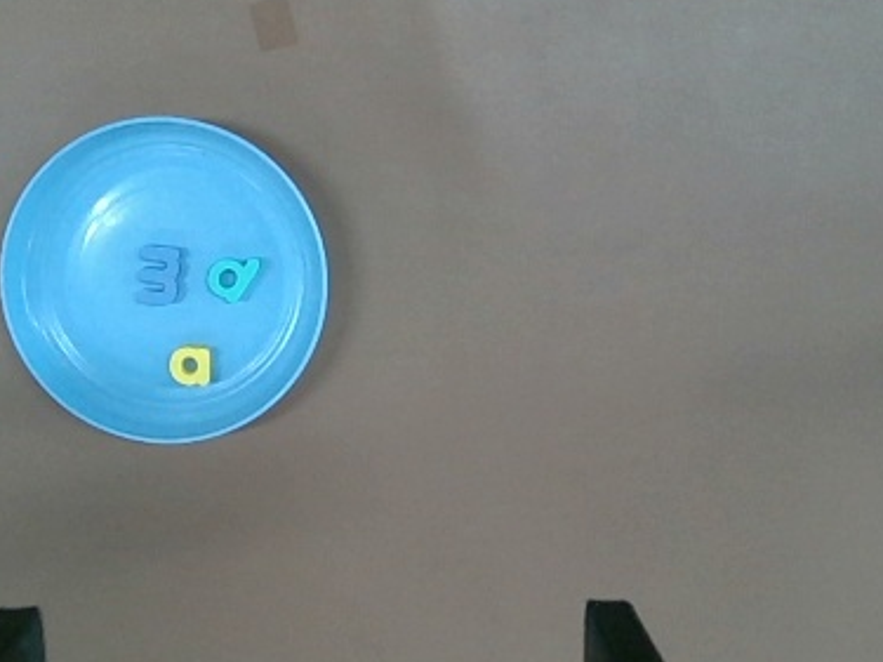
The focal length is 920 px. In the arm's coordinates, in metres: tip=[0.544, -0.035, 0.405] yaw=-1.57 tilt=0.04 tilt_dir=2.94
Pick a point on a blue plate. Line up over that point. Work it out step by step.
Blue plate: pixel (163, 272)
Where the gripper would land: (366, 292)
Error right in the picture ≈ -0.126 m
Error up in the picture ≈ 0.015 m
Picture right, in the arm's axes = (cos(yaw), sin(yaw)) = (cos(-1.57), sin(-1.57)) = (0.001, -1.000)
Picture up, in the arm's axes = (-sin(yaw), cos(yaw)) = (1.000, 0.001)
Move = error right · picture right + error up · picture up = -0.126 · (0.001, -1.000) + 0.015 · (1.000, 0.001) = (0.015, 0.126) m
Goal = tip + move = (0.544, -0.035) + (0.015, 0.126) = (0.559, 0.091) m
Length of the move = √(0.015² + 0.126²) = 0.127 m
Lined up to begin with (within 0.02 m)? 0.127 ≥ 0.02, so no
